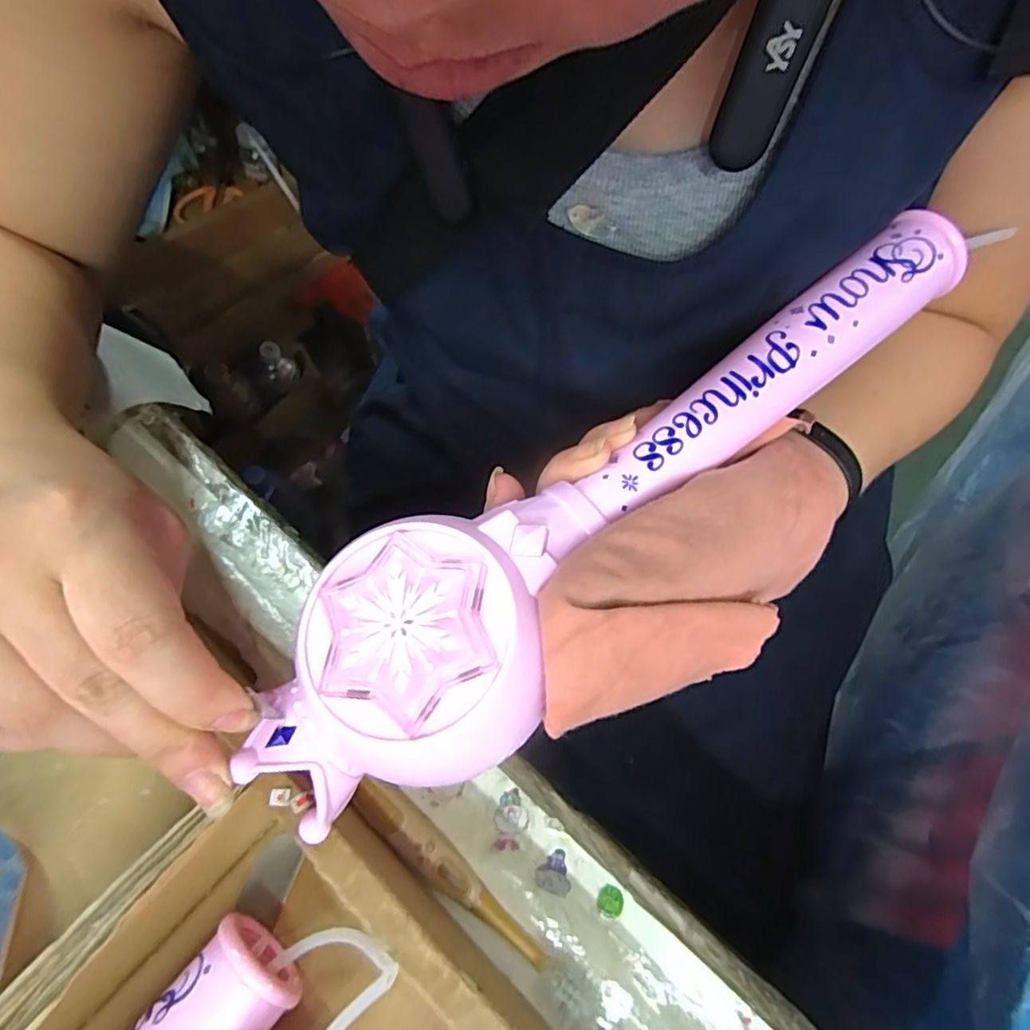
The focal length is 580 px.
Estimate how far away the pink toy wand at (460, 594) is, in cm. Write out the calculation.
Edges: (908, 210), (311, 845)
Physical span ≈ 30.1 cm
Apparent span = sqrt((908 - 311)^2 + (845 - 210)^2) = 872 px
Distance = focal length * physical span / apparent span = 580 * 30.1 / 872 = 20.0 cm
